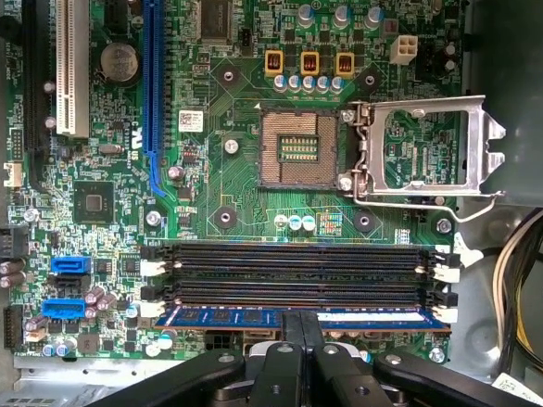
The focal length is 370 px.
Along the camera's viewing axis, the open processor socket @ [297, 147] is 19.6 cm out.
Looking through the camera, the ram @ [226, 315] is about 18.3 cm away.
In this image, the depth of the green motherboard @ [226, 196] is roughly 19.9 cm.
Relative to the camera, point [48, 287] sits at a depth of 20.2 cm.
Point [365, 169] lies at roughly 19.1 cm from the camera.
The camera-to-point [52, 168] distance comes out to 19.9 cm.
